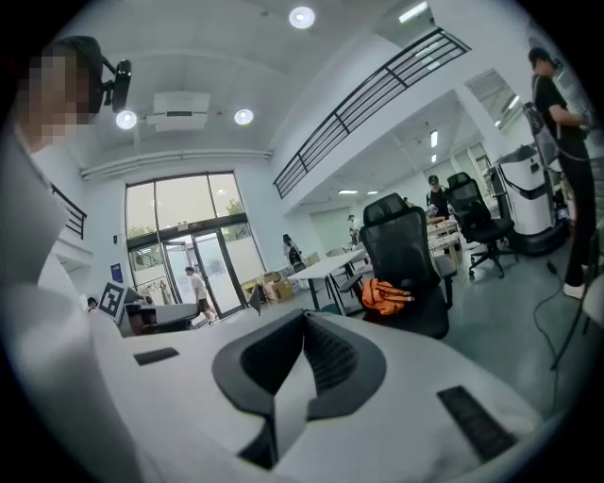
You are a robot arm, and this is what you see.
Prompt: For this image, determine the depth of pixel (228, 123). A rough figure will do. Tell me briefly.
Response: Depth: 11 ft.

Prompt: Depth check: which is nearer the camera, the bag at (387, 295) or pixel (233, 164)? Tell me briefly.
Response: Closer: the bag at (387, 295)

Prompt: Need depth of pixel (196, 248) from the camera. A rough figure will do. Tell me briefly.
Response: Somewhere near 11 ft.

